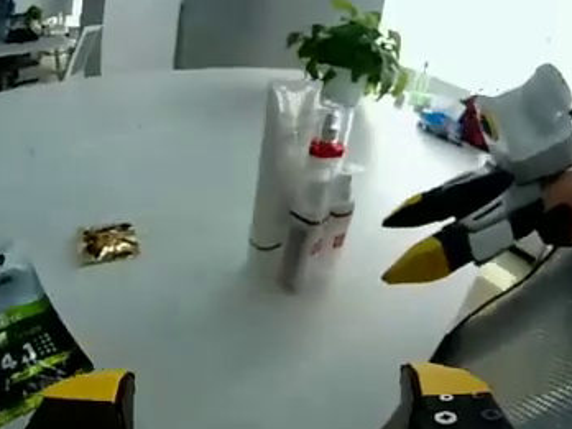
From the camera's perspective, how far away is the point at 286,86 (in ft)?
0.84

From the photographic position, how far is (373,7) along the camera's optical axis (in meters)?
2.27

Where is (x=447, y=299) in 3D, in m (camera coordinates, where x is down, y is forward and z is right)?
(0.098, 0.361, 0.186)

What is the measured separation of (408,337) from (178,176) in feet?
1.21

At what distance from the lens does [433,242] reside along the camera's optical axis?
24.3 centimetres

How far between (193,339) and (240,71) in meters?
1.34

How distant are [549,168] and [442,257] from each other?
106 mm

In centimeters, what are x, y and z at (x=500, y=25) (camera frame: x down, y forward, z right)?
(-125.7, 176.4, 146.8)

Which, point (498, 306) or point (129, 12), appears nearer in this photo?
point (498, 306)

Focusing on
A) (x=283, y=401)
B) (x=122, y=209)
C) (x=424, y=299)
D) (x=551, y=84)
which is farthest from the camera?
(x=122, y=209)

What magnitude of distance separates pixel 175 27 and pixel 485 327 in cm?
323.8

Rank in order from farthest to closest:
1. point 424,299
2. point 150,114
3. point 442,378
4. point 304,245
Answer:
point 150,114
point 424,299
point 304,245
point 442,378

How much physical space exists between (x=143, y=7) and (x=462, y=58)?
2531 millimetres

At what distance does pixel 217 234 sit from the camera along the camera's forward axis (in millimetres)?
386

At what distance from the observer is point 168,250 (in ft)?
1.14

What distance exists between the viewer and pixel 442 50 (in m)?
2.12

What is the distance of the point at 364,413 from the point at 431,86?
251.0 centimetres

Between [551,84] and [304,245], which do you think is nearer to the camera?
[551,84]

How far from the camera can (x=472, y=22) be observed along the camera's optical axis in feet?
6.20

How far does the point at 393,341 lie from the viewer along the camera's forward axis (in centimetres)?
29.8

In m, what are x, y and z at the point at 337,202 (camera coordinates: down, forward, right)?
(-0.010, 0.304, 0.046)

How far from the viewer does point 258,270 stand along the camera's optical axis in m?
0.34

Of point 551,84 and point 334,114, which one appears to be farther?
point 334,114
